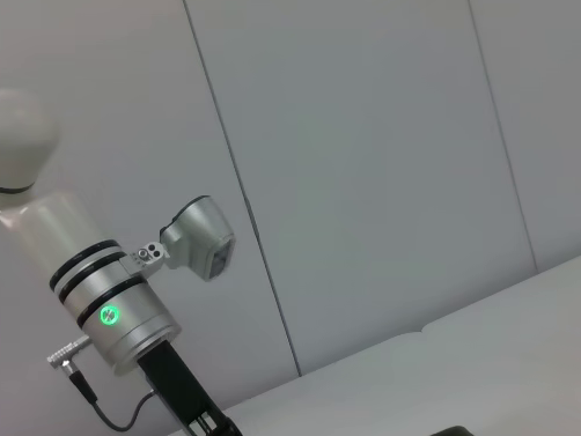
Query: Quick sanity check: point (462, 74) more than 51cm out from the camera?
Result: Yes
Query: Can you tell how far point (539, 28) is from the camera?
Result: About 104.2cm
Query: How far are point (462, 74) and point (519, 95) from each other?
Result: About 9.9cm
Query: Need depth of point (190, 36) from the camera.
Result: About 86.8cm
